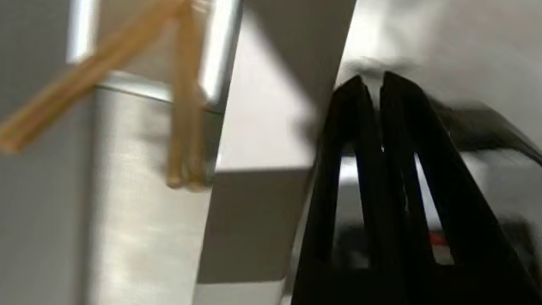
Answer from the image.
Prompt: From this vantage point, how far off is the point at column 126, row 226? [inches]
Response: 41.2 in.

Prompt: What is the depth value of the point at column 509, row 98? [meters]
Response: 0.861 m.

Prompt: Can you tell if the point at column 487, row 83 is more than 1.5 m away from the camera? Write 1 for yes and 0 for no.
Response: 0

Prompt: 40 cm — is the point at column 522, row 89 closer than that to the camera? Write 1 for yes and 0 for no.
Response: 0

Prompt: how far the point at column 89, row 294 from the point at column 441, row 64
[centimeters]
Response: 75.7 cm.

